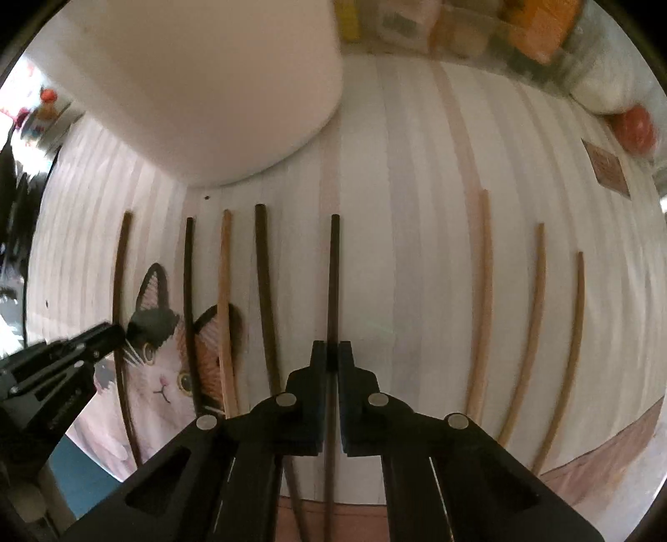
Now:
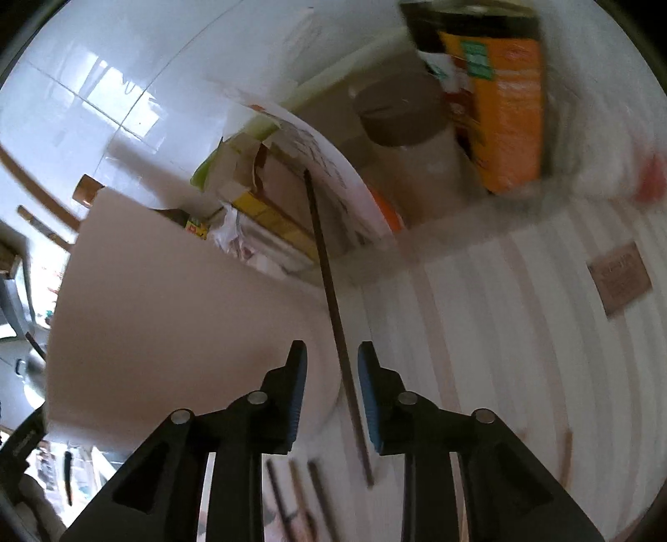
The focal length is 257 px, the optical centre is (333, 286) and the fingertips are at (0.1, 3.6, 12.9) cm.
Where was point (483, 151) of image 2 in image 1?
[521, 17]
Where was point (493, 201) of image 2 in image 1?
[508, 57]
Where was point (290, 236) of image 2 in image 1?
out of view
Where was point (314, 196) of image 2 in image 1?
out of view
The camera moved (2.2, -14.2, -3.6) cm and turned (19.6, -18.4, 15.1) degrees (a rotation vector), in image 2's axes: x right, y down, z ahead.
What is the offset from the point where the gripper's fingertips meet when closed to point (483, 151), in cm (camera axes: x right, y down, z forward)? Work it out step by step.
Same point in image 1: (521, 17)
Lens distortion: too large to triangulate
Estimated depth ≈ 14.3 cm
Right of the camera ≈ 10.8 cm
Down from the camera ≈ -9.7 cm
Offset = (right, down, depth) − fingertips = (10.8, -9.7, 14.3) − (0.1, 3.6, 12.9) = (10.7, -13.3, 1.4) cm
Between the fingers? no
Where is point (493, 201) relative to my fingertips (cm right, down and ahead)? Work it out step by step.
Same point in image 1: (508, 57)
Lens distortion: too large to triangulate
Estimated depth ≈ 18.3 cm
Right of the camera ≈ 13.9 cm
Down from the camera ≈ -7.3 cm
Offset = (right, down, depth) − fingertips = (13.9, -7.3, 18.3) − (0.1, 3.6, 12.9) = (13.8, -10.9, 5.4) cm
Between the fingers? no
